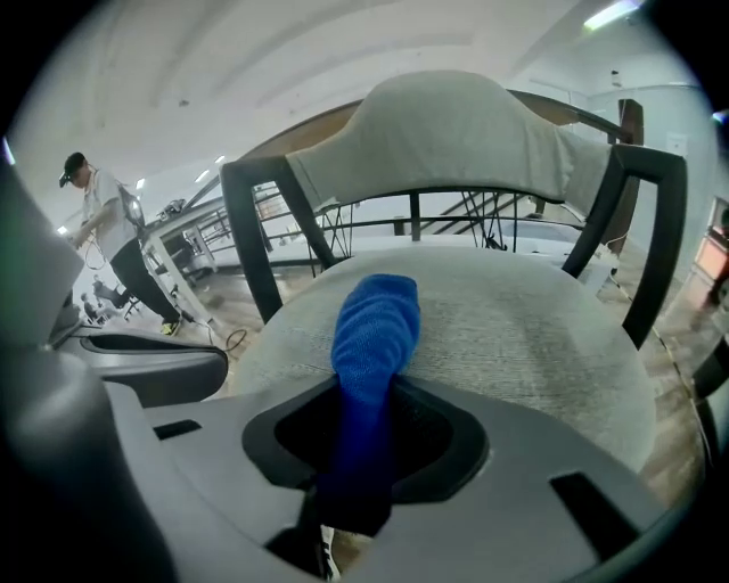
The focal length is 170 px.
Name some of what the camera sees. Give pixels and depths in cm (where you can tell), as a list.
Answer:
- person [108, 228]
- blue cloth [373, 325]: 10.9 cm

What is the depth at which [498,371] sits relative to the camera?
94 mm

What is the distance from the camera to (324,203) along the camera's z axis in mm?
285

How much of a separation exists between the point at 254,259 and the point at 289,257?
1348 millimetres

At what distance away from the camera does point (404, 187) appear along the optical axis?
1.063 feet

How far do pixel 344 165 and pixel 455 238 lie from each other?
3.350 ft

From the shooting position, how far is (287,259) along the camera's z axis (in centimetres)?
140.2

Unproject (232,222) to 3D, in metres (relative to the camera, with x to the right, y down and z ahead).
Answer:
(-0.156, -0.080, 0.164)

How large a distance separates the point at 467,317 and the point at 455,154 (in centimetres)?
32.7

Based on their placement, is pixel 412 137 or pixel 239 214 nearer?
pixel 239 214

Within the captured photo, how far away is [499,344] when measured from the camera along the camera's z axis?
111mm

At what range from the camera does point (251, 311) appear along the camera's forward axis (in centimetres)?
100.3

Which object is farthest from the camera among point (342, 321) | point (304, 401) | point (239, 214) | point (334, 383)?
point (239, 214)

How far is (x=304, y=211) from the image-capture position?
0.863ft

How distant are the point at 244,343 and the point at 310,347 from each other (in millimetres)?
899

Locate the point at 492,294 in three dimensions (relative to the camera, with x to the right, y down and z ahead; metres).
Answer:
(0.134, 0.004, 0.159)

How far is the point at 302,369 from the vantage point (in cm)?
12.8

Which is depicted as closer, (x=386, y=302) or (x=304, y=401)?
(x=304, y=401)
